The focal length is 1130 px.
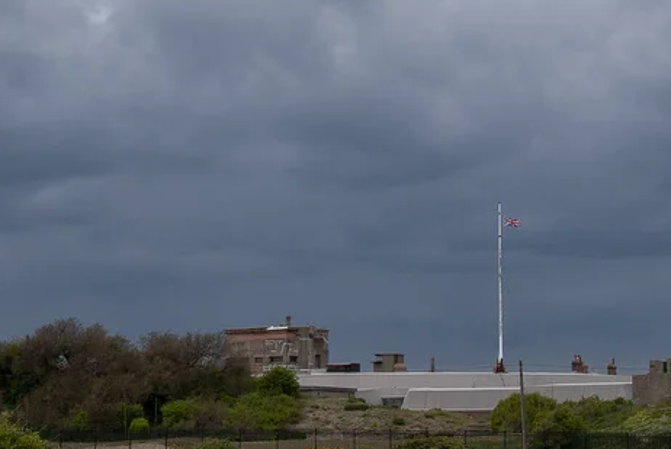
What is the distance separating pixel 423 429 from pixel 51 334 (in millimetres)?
29990

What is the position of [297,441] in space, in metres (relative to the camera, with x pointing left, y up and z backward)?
(2.02, -11.38, -59.67)

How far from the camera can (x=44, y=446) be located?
22428 millimetres

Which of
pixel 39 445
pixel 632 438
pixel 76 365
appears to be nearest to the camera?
pixel 39 445

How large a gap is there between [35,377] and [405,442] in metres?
36.8

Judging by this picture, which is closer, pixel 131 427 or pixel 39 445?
pixel 39 445

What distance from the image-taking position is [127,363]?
79.0m

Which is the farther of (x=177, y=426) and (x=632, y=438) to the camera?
(x=177, y=426)

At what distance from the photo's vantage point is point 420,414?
7028 centimetres

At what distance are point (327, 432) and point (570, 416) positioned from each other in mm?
13751

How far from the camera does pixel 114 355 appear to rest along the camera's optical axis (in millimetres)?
79226

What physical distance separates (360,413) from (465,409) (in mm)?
8041

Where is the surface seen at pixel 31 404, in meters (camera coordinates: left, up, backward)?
(19.85, -11.75, -74.13)

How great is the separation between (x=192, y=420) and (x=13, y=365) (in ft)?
49.1

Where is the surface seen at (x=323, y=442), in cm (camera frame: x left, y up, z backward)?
(64, -1123, -5844)

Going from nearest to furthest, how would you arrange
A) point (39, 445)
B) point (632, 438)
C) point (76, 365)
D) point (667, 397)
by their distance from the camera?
point (39, 445) < point (632, 438) < point (667, 397) < point (76, 365)

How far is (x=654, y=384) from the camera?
218 ft

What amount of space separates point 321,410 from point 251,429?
7.77m

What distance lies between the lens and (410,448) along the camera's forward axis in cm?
4864

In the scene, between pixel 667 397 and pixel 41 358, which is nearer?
pixel 667 397

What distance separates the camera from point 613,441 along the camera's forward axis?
50889mm

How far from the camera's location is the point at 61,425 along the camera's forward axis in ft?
233

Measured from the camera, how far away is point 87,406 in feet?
239
